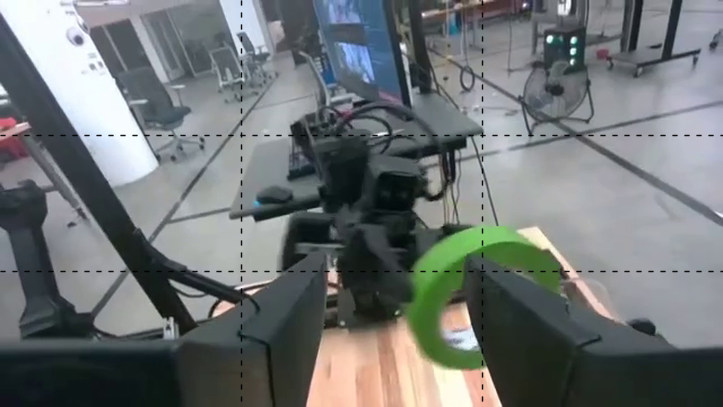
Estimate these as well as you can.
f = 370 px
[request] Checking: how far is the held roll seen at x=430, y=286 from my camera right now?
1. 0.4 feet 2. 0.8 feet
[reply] 2
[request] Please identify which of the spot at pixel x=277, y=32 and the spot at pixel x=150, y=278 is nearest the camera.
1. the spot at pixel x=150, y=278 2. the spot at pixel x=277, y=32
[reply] 1
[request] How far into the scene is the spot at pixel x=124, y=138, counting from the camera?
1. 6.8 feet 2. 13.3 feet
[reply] 2
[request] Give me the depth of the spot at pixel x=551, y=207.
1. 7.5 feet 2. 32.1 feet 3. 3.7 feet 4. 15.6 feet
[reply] 1
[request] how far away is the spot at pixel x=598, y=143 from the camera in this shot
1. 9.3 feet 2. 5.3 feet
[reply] 1
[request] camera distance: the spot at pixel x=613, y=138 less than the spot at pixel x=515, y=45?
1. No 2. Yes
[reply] 2
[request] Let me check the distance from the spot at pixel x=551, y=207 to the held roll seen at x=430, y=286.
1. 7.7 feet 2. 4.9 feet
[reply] 1
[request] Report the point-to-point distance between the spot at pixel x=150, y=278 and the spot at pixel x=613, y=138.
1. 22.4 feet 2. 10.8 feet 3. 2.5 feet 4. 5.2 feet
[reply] 2
